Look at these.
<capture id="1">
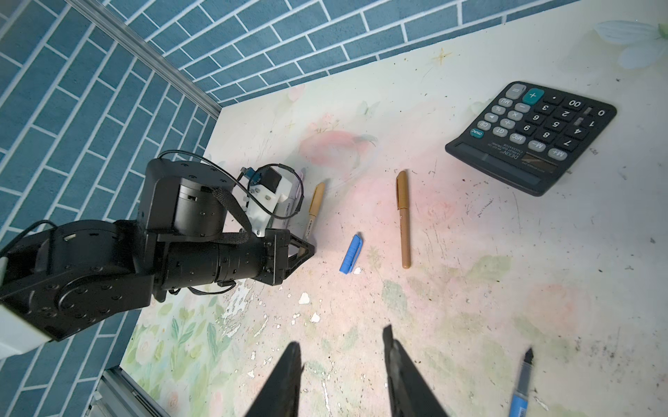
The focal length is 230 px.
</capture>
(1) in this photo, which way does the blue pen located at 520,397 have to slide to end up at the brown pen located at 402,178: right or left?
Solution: left
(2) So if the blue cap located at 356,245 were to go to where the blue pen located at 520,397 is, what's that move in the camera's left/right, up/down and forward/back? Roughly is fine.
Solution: right 150 mm, down 123 mm, back 132 mm
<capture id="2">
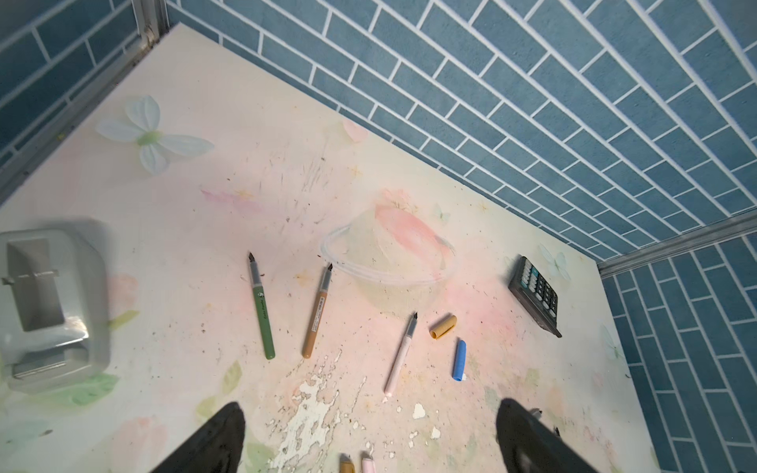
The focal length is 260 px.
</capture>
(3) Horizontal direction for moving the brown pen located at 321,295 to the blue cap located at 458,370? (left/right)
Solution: right
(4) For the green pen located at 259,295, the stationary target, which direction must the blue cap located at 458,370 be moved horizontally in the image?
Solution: left
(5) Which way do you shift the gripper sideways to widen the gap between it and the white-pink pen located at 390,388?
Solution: left
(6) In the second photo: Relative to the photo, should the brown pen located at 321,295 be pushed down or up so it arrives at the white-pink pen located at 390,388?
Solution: down
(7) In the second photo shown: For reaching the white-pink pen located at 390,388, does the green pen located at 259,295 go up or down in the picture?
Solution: down
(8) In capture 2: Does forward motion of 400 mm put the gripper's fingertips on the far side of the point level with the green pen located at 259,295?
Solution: yep
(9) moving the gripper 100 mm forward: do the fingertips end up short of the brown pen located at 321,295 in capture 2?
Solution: yep
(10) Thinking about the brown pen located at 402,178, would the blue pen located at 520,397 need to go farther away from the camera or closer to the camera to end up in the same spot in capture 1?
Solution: farther
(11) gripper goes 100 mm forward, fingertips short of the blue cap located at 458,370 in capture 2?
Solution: yep
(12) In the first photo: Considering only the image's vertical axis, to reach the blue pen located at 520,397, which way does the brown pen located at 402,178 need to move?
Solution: down
